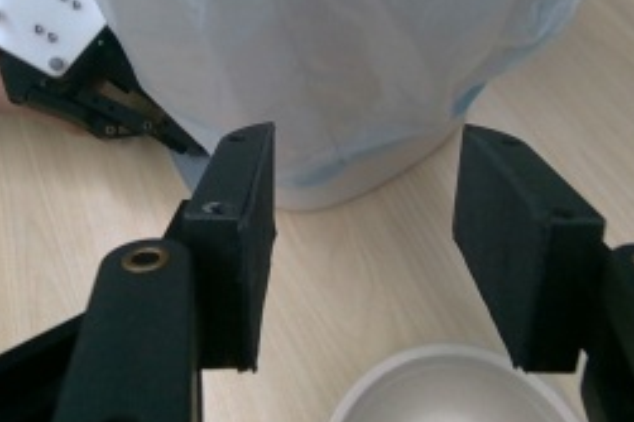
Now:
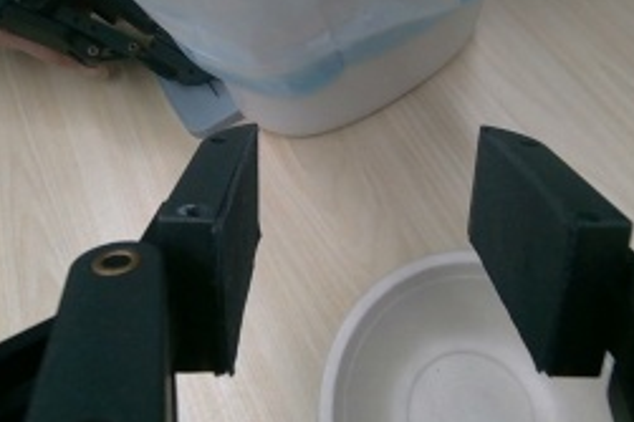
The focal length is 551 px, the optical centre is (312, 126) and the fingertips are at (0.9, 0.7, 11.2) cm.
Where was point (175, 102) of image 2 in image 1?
[184, 172]
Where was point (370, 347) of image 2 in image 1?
out of view
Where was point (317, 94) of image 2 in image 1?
[318, 184]
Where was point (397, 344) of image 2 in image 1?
out of view
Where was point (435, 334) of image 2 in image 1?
[422, 415]
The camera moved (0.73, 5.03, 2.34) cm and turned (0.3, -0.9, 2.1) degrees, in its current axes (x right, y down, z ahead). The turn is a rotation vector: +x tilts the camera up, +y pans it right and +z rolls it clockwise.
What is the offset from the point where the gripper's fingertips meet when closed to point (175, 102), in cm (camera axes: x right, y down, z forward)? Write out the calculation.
Same point in image 1: (184, 172)
Lens distortion: small
Corrected for the turn = (184, 172) rotated by (-0.3, 0.9, -2.1) degrees = (195, 179)
Parallax in y = 179 − 102 = 77 px
Pixels from centre = 179 − 126 = 53 px
Depth = (focal length × move down − pixels from centre × move ahead) ÷ parallax = (551 × 5.03 − 53 × 2.34) ÷ 77 = (2771.53 − 124.02) ÷ 77 = 2647.51 ÷ 77 = 34.4 cm
Right of the camera = (x − centre x) × depth ÷ focal length = (175 − 312) × 34.4 ÷ 551 = -8.6 cm
Down from the camera = (y − centre y) × depth ÷ focal length = (102 − 126) × 34.4 ÷ 551 = -1.5 cm
From the fingertips = (right, down, depth) − fingertips = (-8.6, -1.5, 34.4) − (0.9, 0.7, 11.2) = (-9.5, -2.2, 23.2) cm
Between the fingers? no
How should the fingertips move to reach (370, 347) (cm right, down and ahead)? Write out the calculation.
Same point in image 1: out of view, so can't triangulate
Depth ≈ 24.4 cm
Right of the camera = (x − centre x) × depth ÷ focal length = (370 − 312) × 24.4 ÷ 551 = 2.6 cm
Down from the camera = (y − centre y) × depth ÷ focal length = (347 − 126) × 24.4 ÷ 551 = 9.8 cm
From the fingertips = (right, down, depth) − fingertips = (2.6, 9.8, 24.4) − (0.9, 0.7, 11.2) = (1.7, 9.1, 13.2) cm
Between the fingers? no
